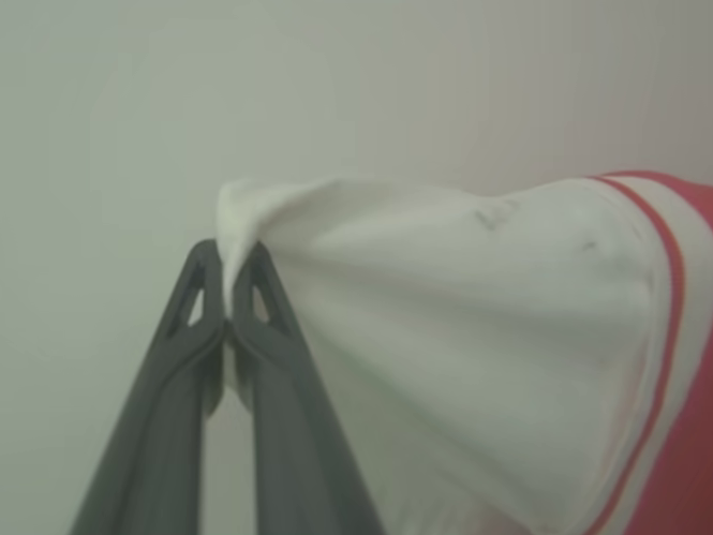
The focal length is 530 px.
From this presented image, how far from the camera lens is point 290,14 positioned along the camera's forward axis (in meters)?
0.272

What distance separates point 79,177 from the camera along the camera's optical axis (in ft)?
0.856

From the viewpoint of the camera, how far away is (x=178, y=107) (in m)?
0.264

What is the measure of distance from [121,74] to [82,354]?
16.9cm

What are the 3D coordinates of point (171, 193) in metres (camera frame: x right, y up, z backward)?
(-0.103, 0.041, -0.280)

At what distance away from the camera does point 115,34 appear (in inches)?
9.48

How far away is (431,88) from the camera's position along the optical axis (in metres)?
0.335

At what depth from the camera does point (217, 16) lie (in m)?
0.257

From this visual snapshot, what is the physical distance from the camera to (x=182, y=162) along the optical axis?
27.5 centimetres

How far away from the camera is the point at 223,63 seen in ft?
0.872

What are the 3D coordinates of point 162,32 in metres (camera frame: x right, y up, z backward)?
(-0.098, 0.121, -0.249)

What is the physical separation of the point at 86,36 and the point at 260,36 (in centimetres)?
9.0

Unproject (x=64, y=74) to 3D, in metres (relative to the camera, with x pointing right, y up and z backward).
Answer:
(-0.146, 0.097, -0.238)

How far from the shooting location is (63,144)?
0.250 m
